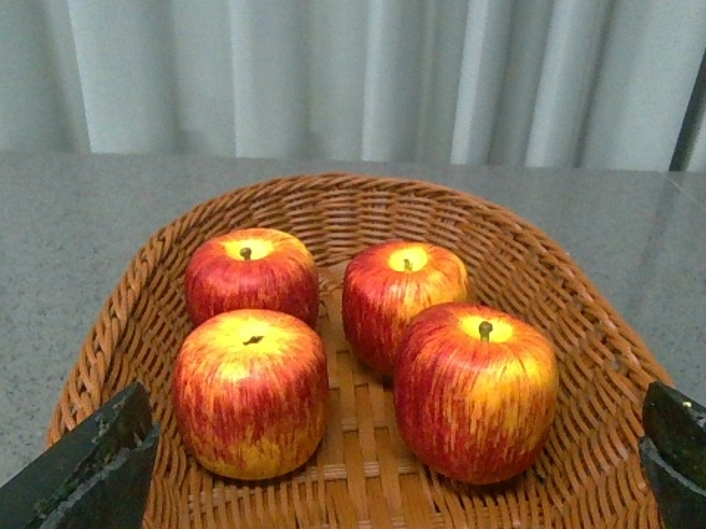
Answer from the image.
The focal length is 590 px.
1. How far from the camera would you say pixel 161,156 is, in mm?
643
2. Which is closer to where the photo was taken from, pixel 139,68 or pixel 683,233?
pixel 683,233
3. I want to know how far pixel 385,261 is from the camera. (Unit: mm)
304
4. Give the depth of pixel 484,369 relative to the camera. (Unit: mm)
226
